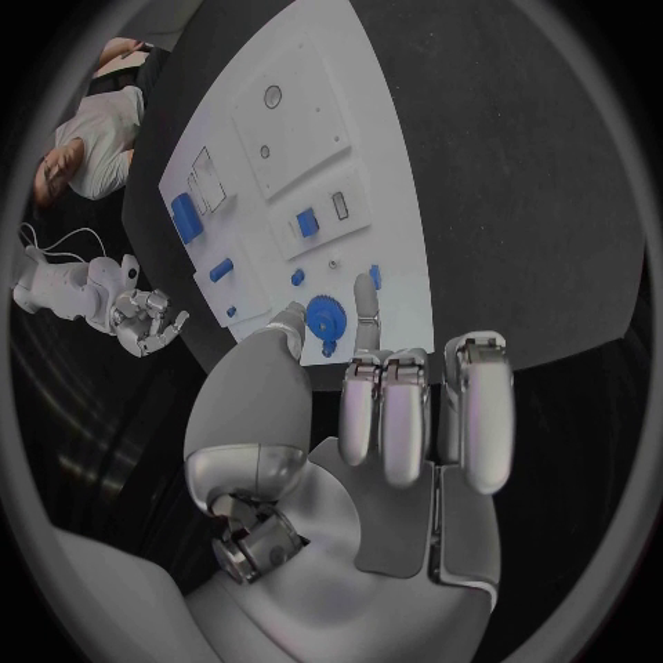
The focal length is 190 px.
Looking at the spot at (437, 354) and the spot at (314, 171), the one further back is the spot at (437, 354).
In camera coordinates, the spot at (310, 256) has a depth of 22.7 cm.
The distance from the spot at (409, 268) to the spot at (437, 354) is 11.7 cm.
The camera sees the spot at (464, 152) at a depth of 11.9 cm.
The distance from the camera to the spot at (264, 177) is 17.9 cm.
From the viewpoint of this photo, the spot at (479, 307) is 19.0 cm away.
